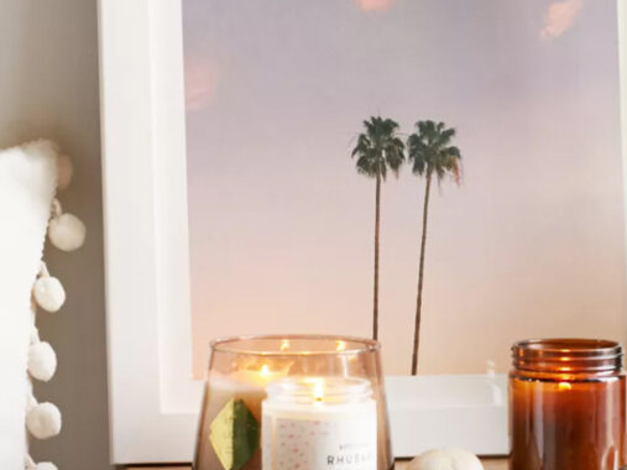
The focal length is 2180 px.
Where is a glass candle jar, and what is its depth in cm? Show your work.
Location: (249, 392)
Edges: (197, 442), (377, 350)
Span in pixels = sqrt((377 - 197)**2 + (442 - 350)**2) = 202 px
Real span ~ 11.6 cm
Depth = focal length * real span / span in pixels = 2180 * 11.6 / 202 = 125.2 cm
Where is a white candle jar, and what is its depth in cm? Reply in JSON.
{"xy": [319, 450], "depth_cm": 117.7}
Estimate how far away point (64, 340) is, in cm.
137.9
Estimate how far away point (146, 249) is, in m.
1.356
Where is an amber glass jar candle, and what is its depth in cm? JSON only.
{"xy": [567, 417], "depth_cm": 124.3}
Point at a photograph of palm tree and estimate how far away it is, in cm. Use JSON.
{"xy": [401, 22], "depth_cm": 139.3}
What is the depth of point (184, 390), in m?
1.357
